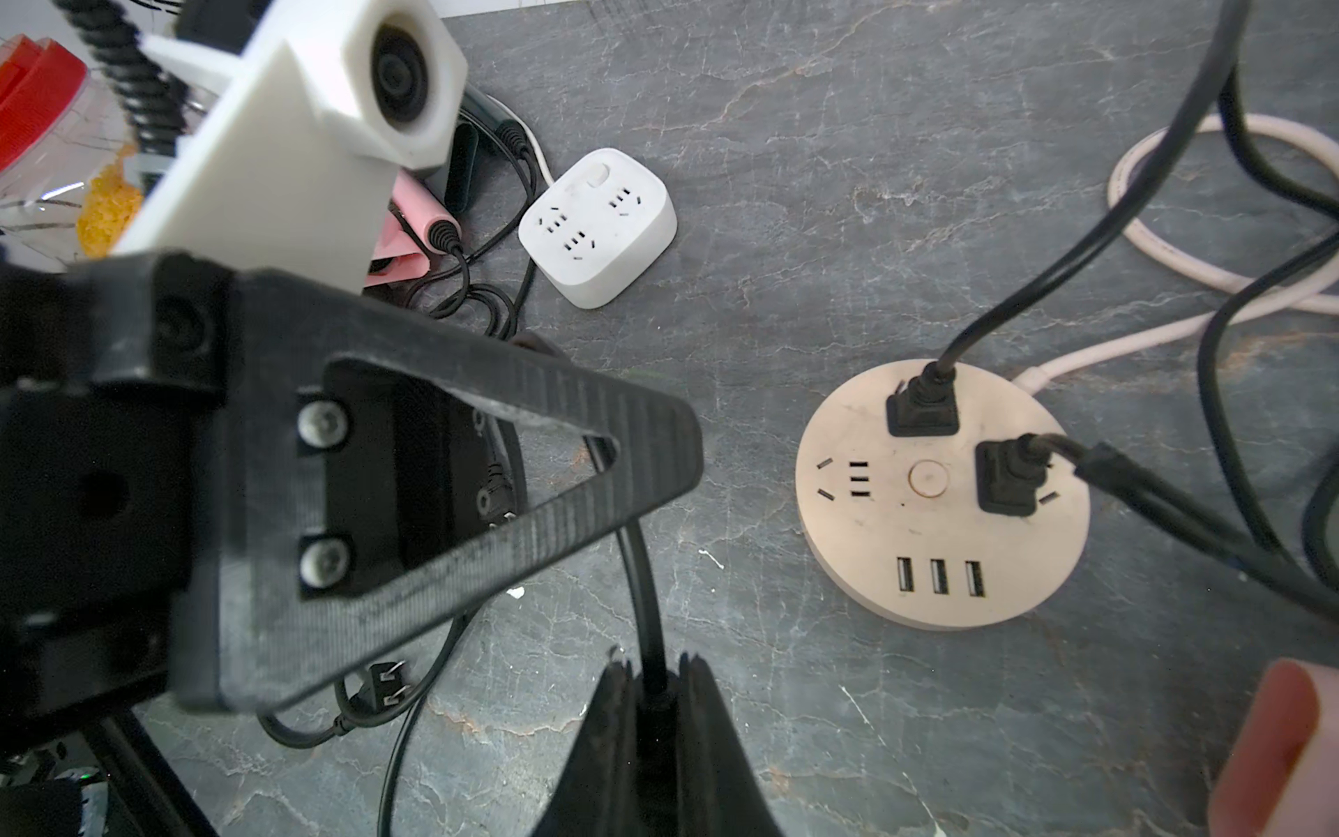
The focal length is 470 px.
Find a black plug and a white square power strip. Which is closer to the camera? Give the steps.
Black plug: pixel (923, 405), depth ≈ 18.9 cm
White square power strip: pixel (597, 228), depth ≈ 31.9 cm
Depths: 18.9 < 31.9
Answer: black plug
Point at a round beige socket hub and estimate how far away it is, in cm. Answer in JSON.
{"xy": [941, 565], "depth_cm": 18.6}
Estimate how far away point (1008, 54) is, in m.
0.30
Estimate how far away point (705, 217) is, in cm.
33.1
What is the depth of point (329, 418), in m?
0.08
